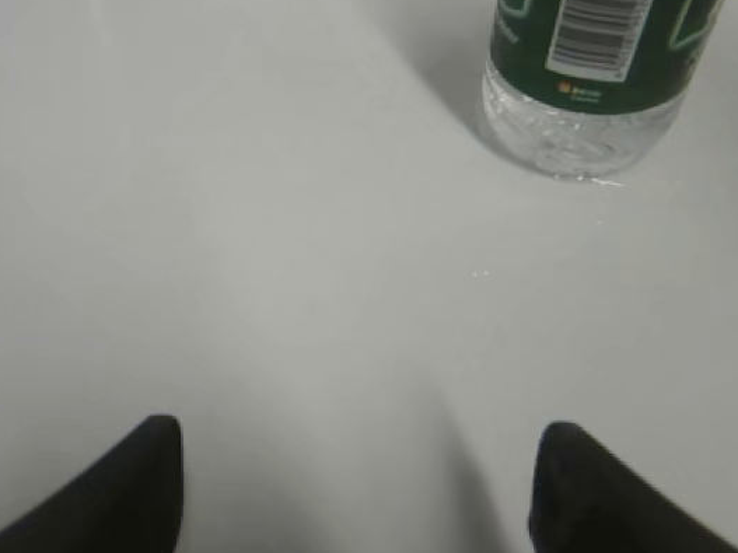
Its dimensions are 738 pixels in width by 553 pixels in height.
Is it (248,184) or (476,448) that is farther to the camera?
(248,184)

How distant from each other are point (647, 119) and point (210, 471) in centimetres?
14.2

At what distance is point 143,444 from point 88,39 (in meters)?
0.216

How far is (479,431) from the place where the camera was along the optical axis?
0.160 metres

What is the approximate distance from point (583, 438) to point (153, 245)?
0.134 metres

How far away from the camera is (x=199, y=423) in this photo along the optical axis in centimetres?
16.3

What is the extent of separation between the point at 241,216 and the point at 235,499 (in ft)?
0.284

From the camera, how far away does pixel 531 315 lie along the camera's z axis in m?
0.181

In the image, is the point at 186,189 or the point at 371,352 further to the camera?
the point at 186,189

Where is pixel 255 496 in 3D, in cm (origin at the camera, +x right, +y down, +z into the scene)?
(-2.5, 4.8, 15.1)

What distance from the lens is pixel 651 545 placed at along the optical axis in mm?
83

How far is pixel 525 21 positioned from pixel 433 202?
5.7cm

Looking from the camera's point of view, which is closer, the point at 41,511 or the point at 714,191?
the point at 41,511

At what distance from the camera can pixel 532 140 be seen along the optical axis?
0.199 m

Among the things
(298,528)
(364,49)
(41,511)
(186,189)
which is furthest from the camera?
(364,49)

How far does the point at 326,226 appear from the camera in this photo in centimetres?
20.2

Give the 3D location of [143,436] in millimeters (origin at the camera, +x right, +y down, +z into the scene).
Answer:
(-35, 25, 106)

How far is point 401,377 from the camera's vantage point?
0.169m

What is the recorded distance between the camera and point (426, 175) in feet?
0.705

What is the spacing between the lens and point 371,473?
0.505 ft

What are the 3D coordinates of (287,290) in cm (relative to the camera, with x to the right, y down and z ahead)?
(-2.2, 0.4, 18.7)

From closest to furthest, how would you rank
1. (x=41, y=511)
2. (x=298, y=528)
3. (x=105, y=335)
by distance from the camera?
1. (x=41, y=511)
2. (x=298, y=528)
3. (x=105, y=335)

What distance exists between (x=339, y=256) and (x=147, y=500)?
4.12 inches
